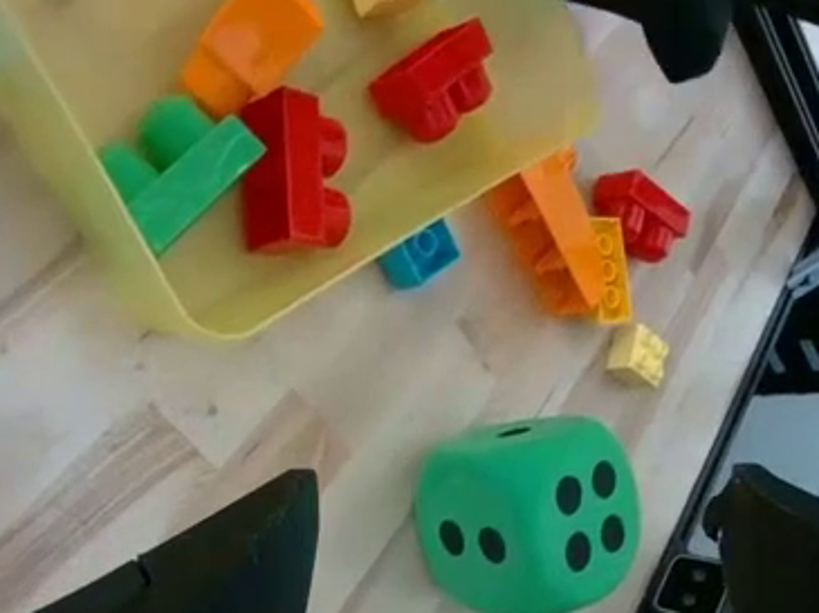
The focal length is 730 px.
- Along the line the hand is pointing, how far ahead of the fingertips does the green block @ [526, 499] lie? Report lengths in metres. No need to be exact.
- 0.17 m
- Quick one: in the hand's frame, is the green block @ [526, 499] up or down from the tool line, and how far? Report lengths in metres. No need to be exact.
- 0.10 m down
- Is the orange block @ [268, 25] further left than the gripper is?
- Yes
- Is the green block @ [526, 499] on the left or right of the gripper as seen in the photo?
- Right
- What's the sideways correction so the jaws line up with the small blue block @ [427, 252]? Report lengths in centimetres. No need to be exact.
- 2 cm left
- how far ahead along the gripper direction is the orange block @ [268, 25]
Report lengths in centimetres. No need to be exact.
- 20 cm
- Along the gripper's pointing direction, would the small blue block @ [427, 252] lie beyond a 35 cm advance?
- No
